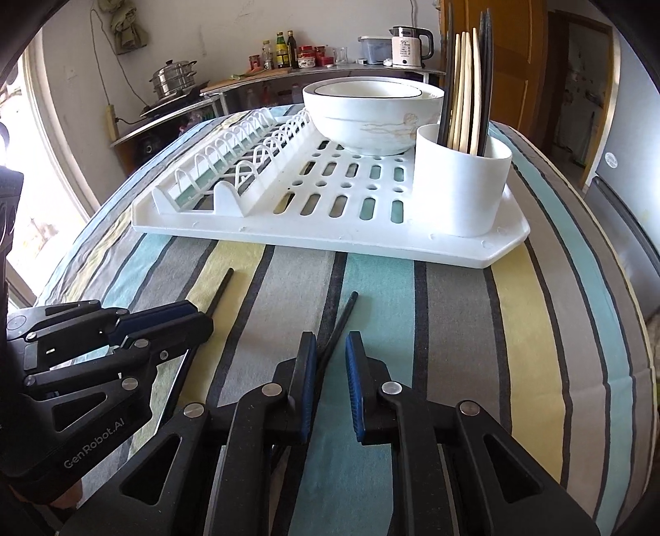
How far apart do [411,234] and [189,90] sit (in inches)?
54.86

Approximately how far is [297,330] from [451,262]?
0.101 m

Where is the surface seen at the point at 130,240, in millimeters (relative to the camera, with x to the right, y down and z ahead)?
(-213, -40, 213)

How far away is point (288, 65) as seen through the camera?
1098mm

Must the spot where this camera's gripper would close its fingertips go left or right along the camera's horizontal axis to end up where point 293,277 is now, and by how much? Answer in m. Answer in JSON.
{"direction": "left", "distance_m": 0.023}

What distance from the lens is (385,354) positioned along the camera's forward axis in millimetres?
125

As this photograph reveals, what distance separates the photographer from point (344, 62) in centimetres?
107.5

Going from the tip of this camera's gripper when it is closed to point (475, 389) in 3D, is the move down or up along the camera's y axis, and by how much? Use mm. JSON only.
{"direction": "down", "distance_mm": 21}

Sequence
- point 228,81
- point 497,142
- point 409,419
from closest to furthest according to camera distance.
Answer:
point 409,419 → point 497,142 → point 228,81

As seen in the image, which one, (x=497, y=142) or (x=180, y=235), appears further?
(x=180, y=235)

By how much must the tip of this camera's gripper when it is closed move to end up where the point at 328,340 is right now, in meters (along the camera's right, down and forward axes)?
(-0.001, -0.003, 0.003)

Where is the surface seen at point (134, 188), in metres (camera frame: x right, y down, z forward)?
(-0.316, -0.146, 0.308)

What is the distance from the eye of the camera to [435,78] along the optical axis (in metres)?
0.937

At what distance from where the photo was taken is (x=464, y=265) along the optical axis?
0.142 metres

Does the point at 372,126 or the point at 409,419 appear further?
the point at 372,126

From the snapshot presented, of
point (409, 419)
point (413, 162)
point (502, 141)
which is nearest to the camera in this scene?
point (409, 419)

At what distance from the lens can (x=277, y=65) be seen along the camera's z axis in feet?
3.618

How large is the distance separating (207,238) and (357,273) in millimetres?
119

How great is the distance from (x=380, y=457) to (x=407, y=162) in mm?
254

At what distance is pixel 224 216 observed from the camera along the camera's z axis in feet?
0.639

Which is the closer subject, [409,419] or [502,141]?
[409,419]

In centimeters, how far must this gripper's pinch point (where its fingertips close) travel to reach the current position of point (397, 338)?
3.6

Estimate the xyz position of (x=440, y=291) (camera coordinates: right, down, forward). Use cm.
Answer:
(6.9, 0.9, 14.5)

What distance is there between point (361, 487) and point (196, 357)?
0.114 meters

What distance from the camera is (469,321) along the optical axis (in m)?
0.130

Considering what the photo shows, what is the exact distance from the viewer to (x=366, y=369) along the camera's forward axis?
0.091 metres

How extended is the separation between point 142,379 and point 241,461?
2.37 inches
